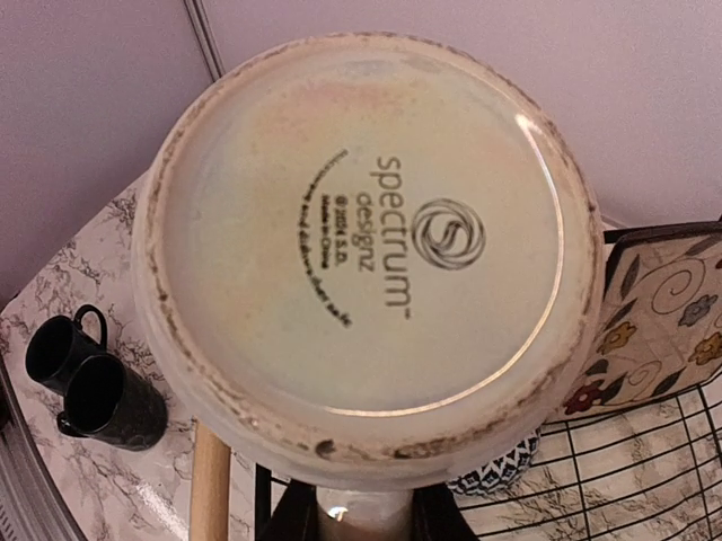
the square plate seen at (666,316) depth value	21.5 cm
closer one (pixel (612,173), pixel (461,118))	pixel (461,118)
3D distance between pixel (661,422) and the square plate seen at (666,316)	17.0 cm
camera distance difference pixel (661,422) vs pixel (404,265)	23.1 cm
